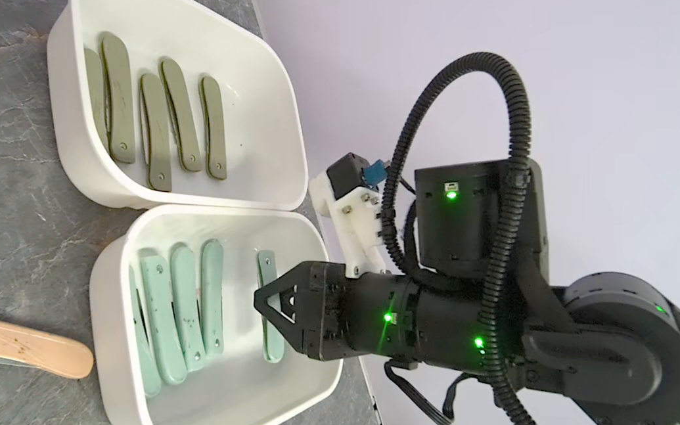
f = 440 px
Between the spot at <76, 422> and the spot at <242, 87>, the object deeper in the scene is the spot at <242, 87>.
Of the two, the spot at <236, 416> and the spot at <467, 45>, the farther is the spot at <467, 45>.
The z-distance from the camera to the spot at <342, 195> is 30 cm.
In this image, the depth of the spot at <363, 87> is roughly 61 cm.
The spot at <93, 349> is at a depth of 28 cm.
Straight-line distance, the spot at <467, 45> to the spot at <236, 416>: 45 cm.
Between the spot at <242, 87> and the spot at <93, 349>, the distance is 29 cm.
